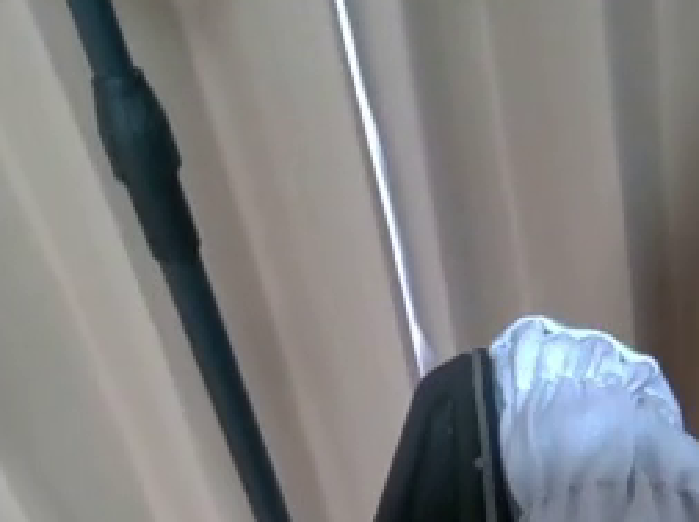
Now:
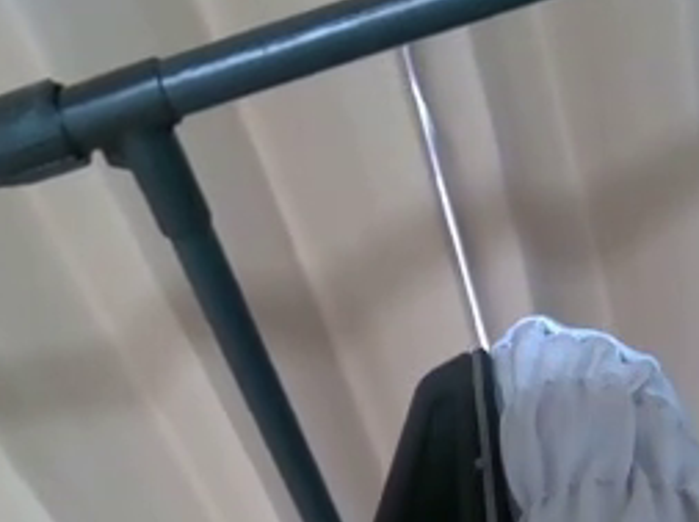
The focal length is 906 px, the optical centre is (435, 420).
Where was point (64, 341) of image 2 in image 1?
out of view
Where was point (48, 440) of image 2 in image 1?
out of view
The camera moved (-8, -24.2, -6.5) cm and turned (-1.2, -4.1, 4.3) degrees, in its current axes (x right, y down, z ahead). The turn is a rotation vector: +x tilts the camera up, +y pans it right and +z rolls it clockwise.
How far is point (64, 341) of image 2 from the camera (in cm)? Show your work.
Same point in image 1: out of view, so can't triangulate
Depth ≈ 61.8 cm
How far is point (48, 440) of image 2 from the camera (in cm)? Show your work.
Same point in image 1: out of view, so can't triangulate
Depth ≈ 67.1 cm
